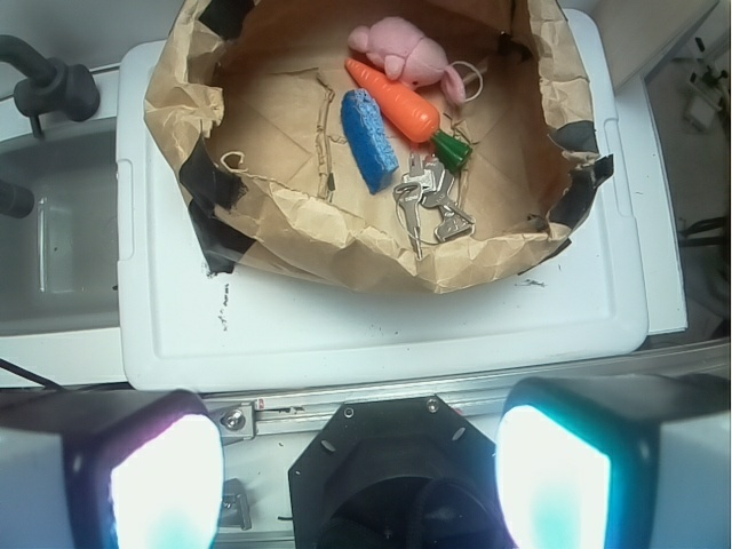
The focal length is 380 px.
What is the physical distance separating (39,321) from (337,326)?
0.313 metres

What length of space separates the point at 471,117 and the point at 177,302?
0.297 metres

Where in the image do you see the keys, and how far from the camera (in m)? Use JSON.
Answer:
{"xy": [429, 198], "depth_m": 0.296}

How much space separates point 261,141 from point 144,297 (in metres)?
0.176

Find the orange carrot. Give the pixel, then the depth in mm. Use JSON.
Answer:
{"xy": [395, 98], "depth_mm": 289}

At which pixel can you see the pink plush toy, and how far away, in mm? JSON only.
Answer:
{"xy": [402, 54], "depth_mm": 277}

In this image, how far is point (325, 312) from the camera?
13.27 inches

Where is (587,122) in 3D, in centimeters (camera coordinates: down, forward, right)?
(-8.7, 19.9, 13.3)

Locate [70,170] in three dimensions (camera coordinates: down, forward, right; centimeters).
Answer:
(-11.4, 37.6, -29.1)

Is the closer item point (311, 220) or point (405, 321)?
point (311, 220)

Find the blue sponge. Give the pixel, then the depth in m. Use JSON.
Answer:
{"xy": [368, 140], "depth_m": 0.284}

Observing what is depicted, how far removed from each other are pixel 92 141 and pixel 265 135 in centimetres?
20.4

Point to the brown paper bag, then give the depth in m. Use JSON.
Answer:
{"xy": [332, 233], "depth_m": 0.212}

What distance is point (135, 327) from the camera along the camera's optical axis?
0.339 m

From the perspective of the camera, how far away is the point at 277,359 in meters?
0.335

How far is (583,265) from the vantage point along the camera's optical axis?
33.9cm

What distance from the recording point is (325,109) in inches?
12.16

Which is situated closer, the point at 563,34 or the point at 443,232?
the point at 563,34

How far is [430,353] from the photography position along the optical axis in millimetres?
335

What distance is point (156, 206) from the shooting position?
344 mm

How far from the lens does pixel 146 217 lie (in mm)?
344
